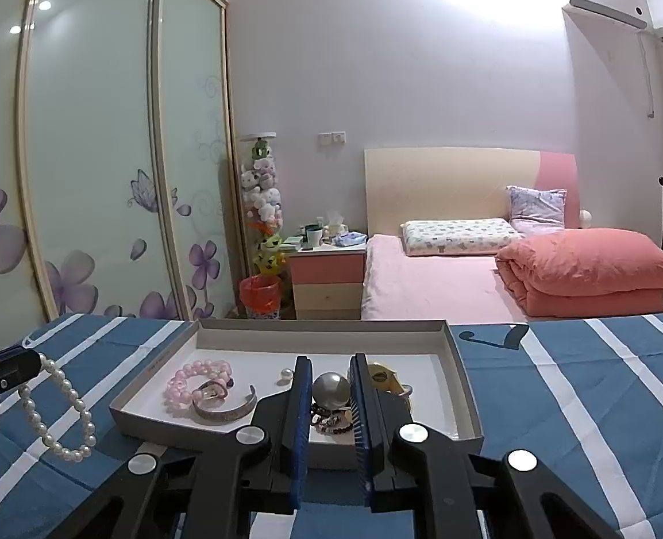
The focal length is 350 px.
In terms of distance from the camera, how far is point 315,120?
2183mm

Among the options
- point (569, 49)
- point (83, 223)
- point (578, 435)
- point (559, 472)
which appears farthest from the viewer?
point (569, 49)

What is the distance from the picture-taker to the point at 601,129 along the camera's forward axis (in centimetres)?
186.5

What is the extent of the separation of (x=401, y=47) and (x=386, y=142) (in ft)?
2.213

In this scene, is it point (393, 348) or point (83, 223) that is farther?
point (83, 223)

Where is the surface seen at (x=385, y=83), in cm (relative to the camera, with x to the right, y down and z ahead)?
(34.6, -120.2, 205.3)

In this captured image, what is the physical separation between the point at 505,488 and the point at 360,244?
6.702 feet

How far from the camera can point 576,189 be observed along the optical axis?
1.943m

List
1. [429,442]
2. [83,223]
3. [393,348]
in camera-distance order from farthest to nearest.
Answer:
[83,223] → [393,348] → [429,442]

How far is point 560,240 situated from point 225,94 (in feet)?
7.089

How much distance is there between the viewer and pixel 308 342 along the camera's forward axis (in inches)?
17.13

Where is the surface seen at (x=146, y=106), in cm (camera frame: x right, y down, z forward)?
(-86.0, -76.2, 136.3)

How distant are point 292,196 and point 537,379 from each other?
2.161 m

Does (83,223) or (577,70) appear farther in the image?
(577,70)

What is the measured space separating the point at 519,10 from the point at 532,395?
8.755 feet

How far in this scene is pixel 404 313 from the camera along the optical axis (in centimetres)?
122.7

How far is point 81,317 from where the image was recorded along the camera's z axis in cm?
57.6

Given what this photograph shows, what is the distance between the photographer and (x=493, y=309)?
1.188 metres

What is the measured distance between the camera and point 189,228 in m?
1.774

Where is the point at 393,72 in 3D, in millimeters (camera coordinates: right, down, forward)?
(402, -1275, 2022)

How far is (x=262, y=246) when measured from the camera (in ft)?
7.329

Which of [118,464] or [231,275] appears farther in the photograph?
[231,275]

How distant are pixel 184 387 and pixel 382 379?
21.5cm
